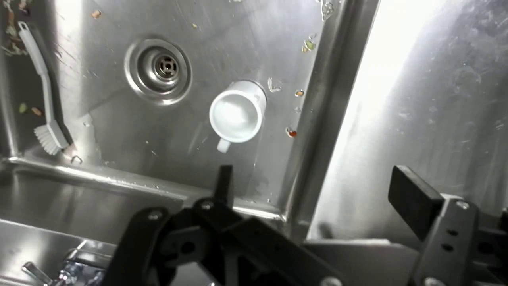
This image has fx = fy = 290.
1. Should I tell a person facing the camera to turn to their right from the white cup to find the drain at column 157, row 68? Return JSON.
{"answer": "yes"}
2. A tray lid slides in from the camera's right side. Which is hidden first: the drain or the white cup? Return JSON.
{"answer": "the white cup"}
